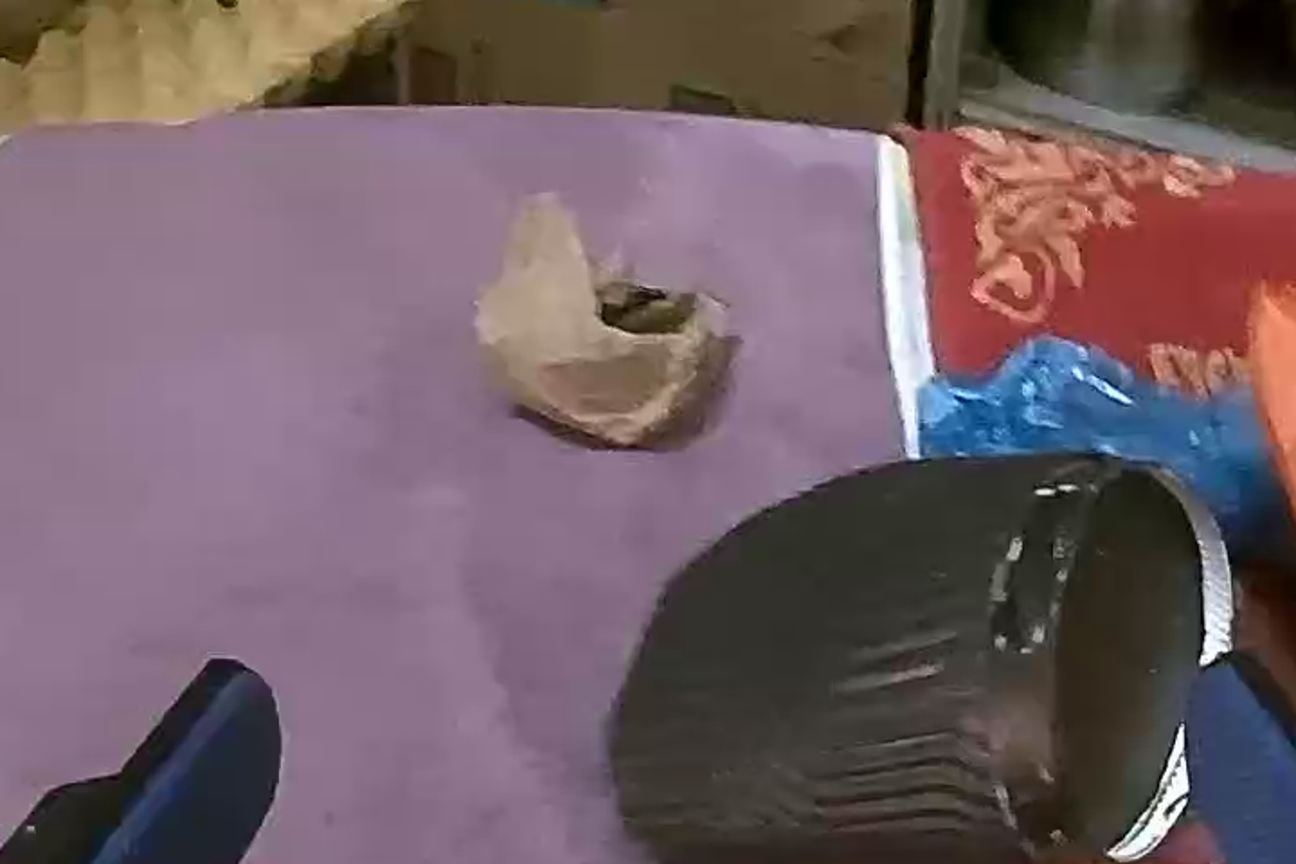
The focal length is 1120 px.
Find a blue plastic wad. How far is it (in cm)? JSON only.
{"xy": [1086, 407], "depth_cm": 22.0}
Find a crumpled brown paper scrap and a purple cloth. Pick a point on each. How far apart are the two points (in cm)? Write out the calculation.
Crumpled brown paper scrap: pixel (602, 333), depth ~ 23.6 cm
Purple cloth: pixel (184, 474), depth ~ 23.9 cm
Difference across the image ~ 10.6 cm
Depth difference = 23.9 - 23.6 = 0.3 cm
Distance = sqrt(difference across the image**2 + depth difference**2) = sqrt(10.6**2 + 0.3**2) = 10.6 cm
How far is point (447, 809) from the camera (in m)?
0.176
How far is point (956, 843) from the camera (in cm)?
13.5
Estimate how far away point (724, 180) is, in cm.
34.5
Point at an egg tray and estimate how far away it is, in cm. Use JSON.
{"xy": [150, 45], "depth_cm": 60.1}
